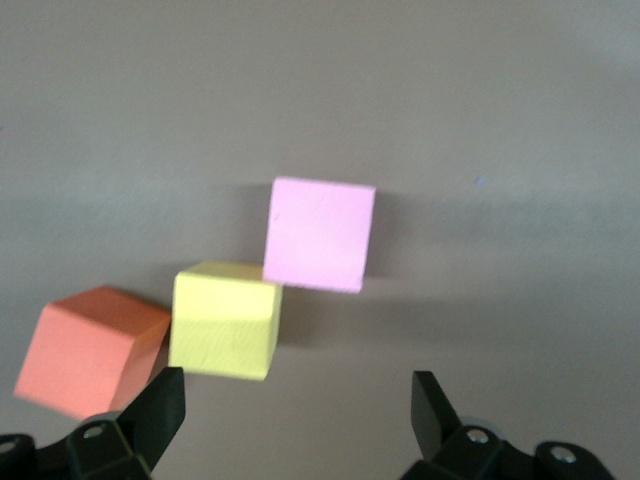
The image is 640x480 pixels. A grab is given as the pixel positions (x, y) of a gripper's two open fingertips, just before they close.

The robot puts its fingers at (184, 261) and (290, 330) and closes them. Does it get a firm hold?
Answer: Yes

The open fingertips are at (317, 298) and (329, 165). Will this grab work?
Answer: Yes

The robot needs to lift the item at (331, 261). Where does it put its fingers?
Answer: [[259, 208], [357, 294]]

